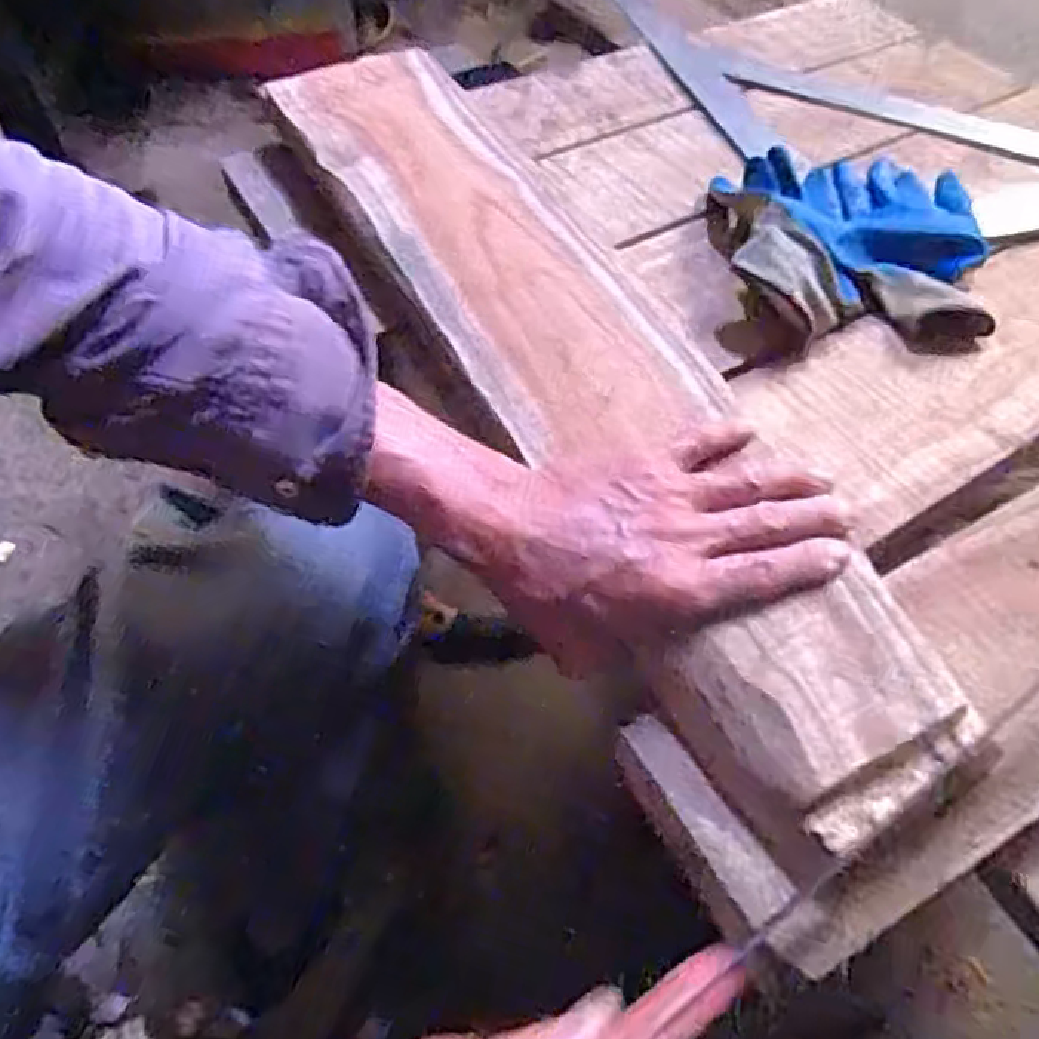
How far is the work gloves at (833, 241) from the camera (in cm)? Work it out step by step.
Endpoints: (715, 248), (989, 248)
Real size ≈ 18.9 cm
Apparent size = 989 − 715 = 274 px
Focal length ≈ 920 px
Depth = focal length × real size ÷ apparent size = 920 × 18.9 ÷ 274 = 63.5 cm
